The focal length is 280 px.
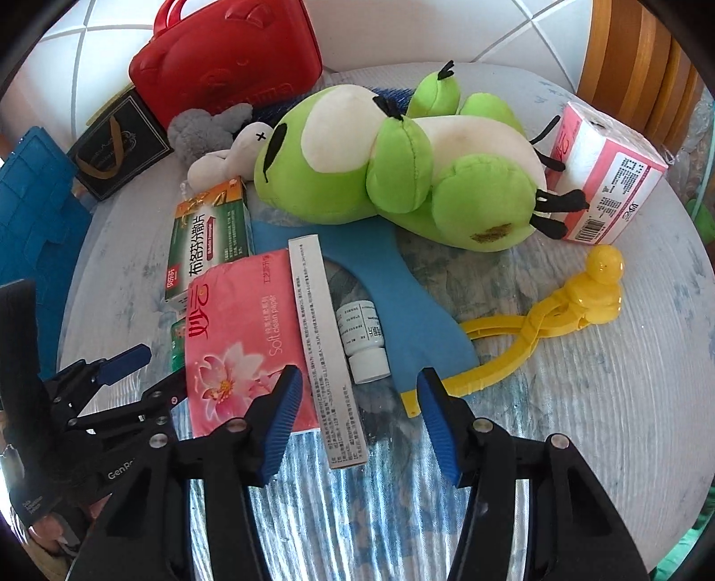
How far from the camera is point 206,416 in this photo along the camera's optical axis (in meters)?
0.13

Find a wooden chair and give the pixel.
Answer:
(634, 58)

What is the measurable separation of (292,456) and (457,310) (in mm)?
158

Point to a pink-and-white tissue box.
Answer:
[603, 178]

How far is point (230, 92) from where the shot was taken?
0.961ft

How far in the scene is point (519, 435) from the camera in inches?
5.77

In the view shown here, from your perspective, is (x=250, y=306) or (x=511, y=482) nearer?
(x=511, y=482)

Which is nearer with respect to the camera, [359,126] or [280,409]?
[280,409]

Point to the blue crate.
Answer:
(31, 214)

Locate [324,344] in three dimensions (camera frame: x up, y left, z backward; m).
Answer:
(-0.020, 0.014, -0.124)

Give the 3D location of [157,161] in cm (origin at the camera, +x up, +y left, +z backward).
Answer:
(29.1, 41.1, -40.0)

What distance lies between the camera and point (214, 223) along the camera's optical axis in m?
0.23

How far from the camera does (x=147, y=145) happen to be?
359 millimetres

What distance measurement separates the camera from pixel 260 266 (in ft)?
0.54

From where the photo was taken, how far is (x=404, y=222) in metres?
0.17

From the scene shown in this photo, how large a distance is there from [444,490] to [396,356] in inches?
3.88

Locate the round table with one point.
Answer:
[603, 424]

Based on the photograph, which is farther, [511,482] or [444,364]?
[444,364]

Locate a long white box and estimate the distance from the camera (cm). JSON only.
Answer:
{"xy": [322, 330], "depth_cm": 12.7}

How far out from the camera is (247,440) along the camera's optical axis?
2.77 inches

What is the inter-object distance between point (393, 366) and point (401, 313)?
1.36 inches

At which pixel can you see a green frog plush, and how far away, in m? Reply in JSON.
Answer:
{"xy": [393, 170], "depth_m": 0.121}

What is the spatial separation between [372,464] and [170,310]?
0.786 feet
